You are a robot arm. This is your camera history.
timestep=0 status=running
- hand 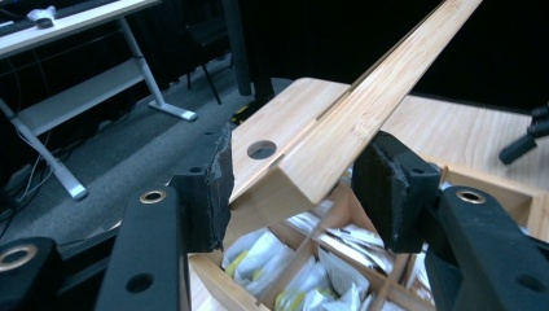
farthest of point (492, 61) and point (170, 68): point (170, 68)
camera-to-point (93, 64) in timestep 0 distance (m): 1.77
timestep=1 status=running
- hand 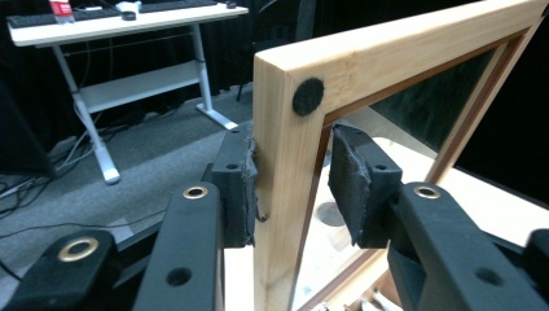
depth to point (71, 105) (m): 1.65
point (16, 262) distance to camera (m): 1.09
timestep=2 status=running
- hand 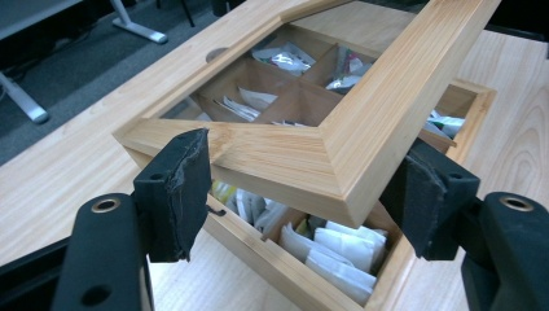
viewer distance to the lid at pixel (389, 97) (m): 0.09
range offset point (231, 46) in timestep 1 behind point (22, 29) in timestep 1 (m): 1.05
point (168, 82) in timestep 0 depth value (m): 2.28
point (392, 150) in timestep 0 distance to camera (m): 0.08
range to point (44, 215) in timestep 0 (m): 1.38
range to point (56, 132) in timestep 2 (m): 0.36
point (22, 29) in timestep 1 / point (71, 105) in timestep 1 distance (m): 0.59
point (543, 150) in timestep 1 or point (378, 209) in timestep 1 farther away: point (543, 150) in timestep 1
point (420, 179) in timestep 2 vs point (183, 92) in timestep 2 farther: point (183, 92) in timestep 2
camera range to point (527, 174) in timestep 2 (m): 0.27
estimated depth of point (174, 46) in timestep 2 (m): 1.66
